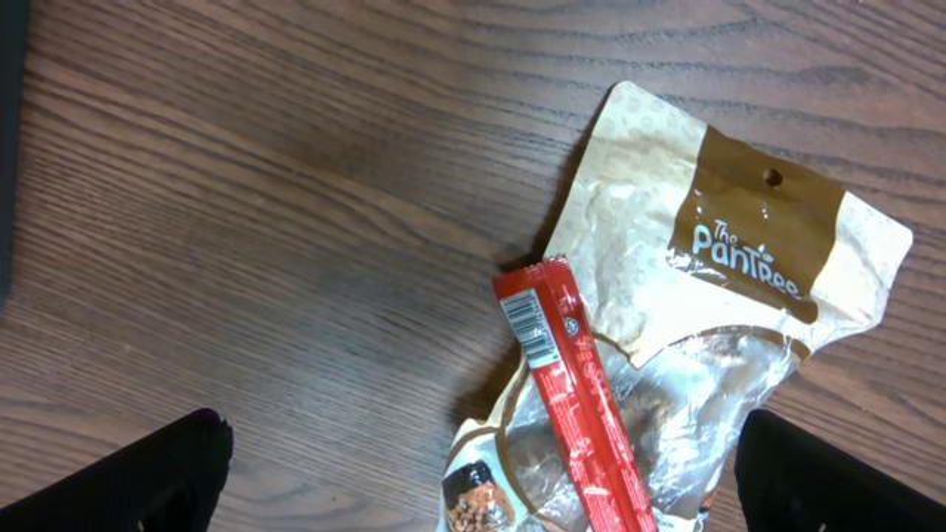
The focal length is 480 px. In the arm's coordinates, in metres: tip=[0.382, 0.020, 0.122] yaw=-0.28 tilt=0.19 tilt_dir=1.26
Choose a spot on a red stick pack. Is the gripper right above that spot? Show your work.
Red stick pack: pixel (537, 290)
Where the gripper would land: (471, 268)
Error right in the picture ≈ 0.027 m
Error up in the picture ≈ -0.005 m
Picture right, in the arm's axes = (cos(yaw), sin(yaw)) = (cos(-0.28), sin(-0.28)) = (0.961, -0.276)
Picture up, in the arm's axes = (-sin(yaw), cos(yaw)) = (0.276, 0.961)
Move = error right · picture right + error up · picture up = 0.027 · (0.961, -0.276) + (-0.005) · (0.276, 0.961) = (0.025, -0.012) m
New position = tip + move = (0.382, 0.020) + (0.025, -0.012) = (0.407, 0.008) m
Distance to move = √(0.025² + (-0.012)²) = 0.028 m
Lined up (within 0.02 m)? 0.028 ≥ 0.02, so no
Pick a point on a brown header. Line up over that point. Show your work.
Brown header: pixel (757, 216)
Where the gripper would land: (471, 268)
Error right in the picture ≈ 0.116 m
Error up in the picture ≈ 0.028 m
Picture right, in the arm's axes = (cos(yaw), sin(yaw)) = (cos(-0.28), sin(-0.28)) = (0.961, -0.276)
Picture up, in the arm's axes = (-sin(yaw), cos(yaw)) = (0.276, 0.961)
Move = error right · picture right + error up · picture up = 0.116 · (0.961, -0.276) + 0.028 · (0.276, 0.961) = (0.119, -0.005) m
New position = tip + move = (0.382, 0.020) + (0.119, -0.005) = (0.501, 0.015) m
Distance to move = √(0.119² + (-0.005)²) = 0.119 m
Lined up before the move (within 0.02 m)? 0.119 ≥ 0.02, so no
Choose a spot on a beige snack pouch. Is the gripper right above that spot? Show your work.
Beige snack pouch: pixel (733, 259)
Where the gripper would land: (471, 268)
Error right in the picture ≈ 0.105 m
Error up in the picture ≈ 0.011 m
Picture right, in the arm's axes = (cos(yaw), sin(yaw)) = (cos(-0.28), sin(-0.28)) = (0.961, -0.276)
Picture up, in the arm's axes = (-sin(yaw), cos(yaw)) = (0.276, 0.961)
Move = error right · picture right + error up · picture up = 0.105 · (0.961, -0.276) + 0.011 · (0.276, 0.961) = (0.104, -0.018) m
New position = tip + move = (0.382, 0.020) + (0.104, -0.018) = (0.486, 0.002) m
Distance to move = √(0.104² + (-0.018)²) = 0.106 m
Lined up (within 0.02 m)? 0.106 ≥ 0.02, so no
